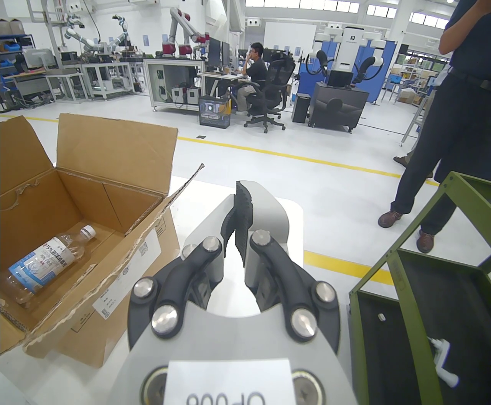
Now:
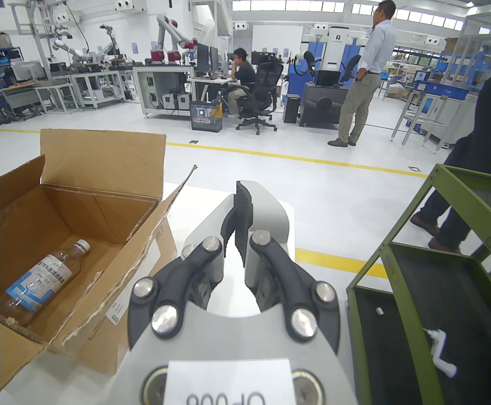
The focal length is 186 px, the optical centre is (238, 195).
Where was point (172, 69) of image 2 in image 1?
[182, 63]
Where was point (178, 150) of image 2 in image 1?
[185, 144]
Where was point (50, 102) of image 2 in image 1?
[59, 91]
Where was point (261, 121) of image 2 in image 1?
[269, 119]
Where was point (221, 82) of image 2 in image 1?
[231, 78]
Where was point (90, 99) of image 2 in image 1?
[99, 89]
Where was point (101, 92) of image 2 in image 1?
[111, 83]
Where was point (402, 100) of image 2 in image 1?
[414, 105]
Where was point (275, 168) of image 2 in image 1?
[282, 167]
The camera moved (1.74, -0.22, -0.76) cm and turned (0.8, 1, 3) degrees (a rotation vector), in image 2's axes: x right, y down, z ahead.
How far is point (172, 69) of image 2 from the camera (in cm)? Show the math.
Same point in image 1: (182, 63)
Lens distortion: small
Without the rotation = (182, 63) rotated by (-0.8, -1, -3) degrees = (172, 69)
Shift in x = 172 - 172 = 0 px, too small to triangulate
Estimated depth: about 292.4 cm
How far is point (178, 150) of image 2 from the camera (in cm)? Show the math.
Same point in image 1: (185, 144)
Lens distortion: small
Without the rotation = (185, 144) rotated by (-0.8, -1, -3) degrees = (179, 149)
Shift in x = 179 - 178 = 1 px, too small to triangulate
Estimated depth: about 230.0 cm
